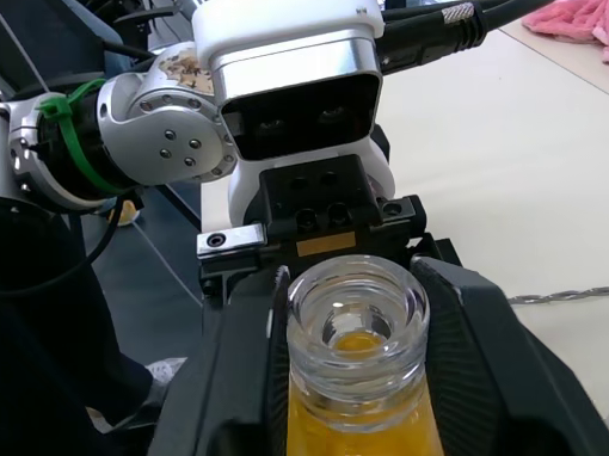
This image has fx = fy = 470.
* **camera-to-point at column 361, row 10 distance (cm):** 10.7
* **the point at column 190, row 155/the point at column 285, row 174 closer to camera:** point at column 285, row 174
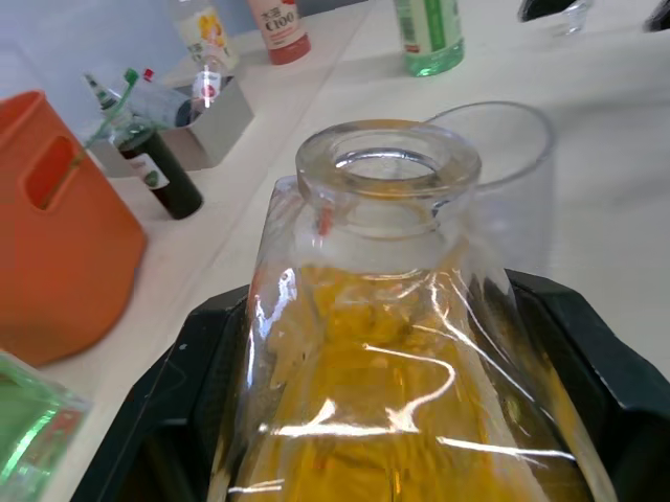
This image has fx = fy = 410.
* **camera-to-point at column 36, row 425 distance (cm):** 24.3
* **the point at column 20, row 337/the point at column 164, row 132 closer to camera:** point at column 20, row 337
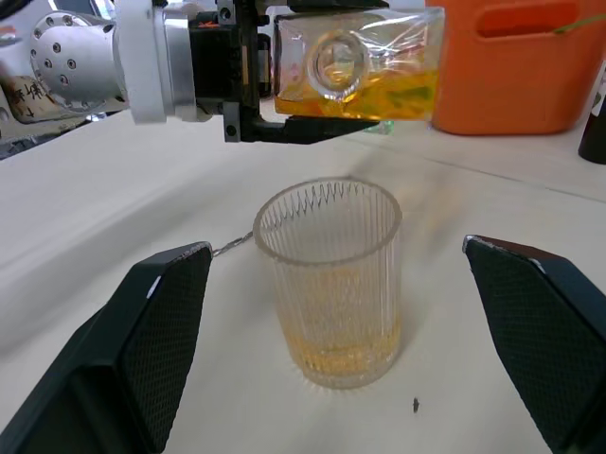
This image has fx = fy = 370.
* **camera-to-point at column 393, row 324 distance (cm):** 18.3
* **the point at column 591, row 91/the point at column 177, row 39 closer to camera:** point at column 177, row 39
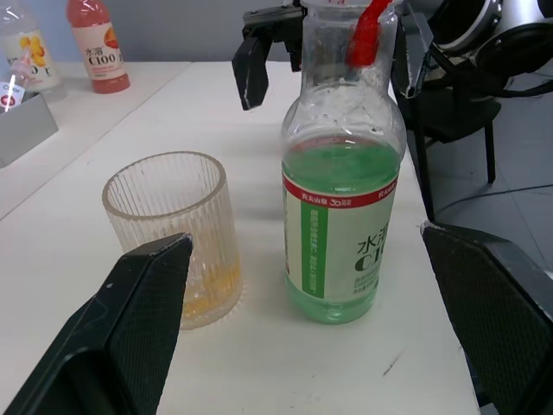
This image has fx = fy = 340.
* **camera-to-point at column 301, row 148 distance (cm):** 15.8
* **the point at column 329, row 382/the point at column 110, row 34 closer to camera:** point at column 329, row 382
